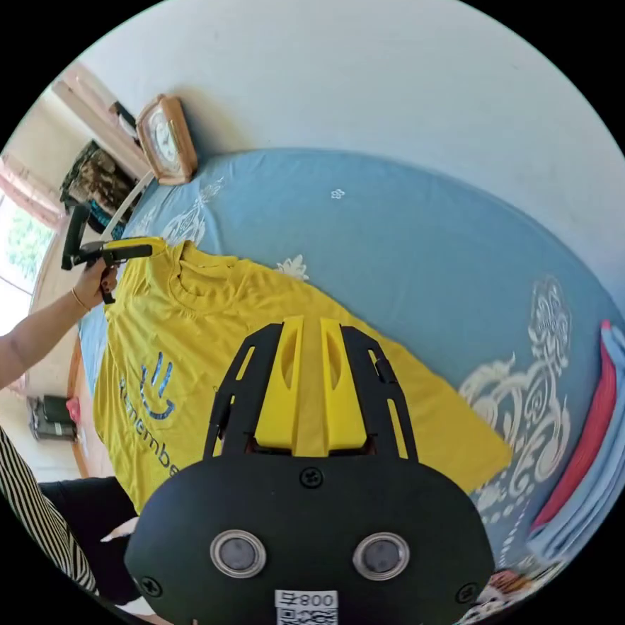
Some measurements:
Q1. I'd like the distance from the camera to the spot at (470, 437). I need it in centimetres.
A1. It's 14.0 centimetres away.

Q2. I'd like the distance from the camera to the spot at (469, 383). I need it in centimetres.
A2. It's 16.3 centimetres away.

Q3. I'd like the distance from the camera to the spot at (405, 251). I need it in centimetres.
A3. It's 22.6 centimetres away.

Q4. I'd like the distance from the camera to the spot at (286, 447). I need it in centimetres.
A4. It's 5.5 centimetres away.

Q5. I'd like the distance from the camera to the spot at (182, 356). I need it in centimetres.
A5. It's 27.5 centimetres away.

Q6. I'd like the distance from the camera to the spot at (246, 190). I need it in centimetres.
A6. It's 36.4 centimetres away.

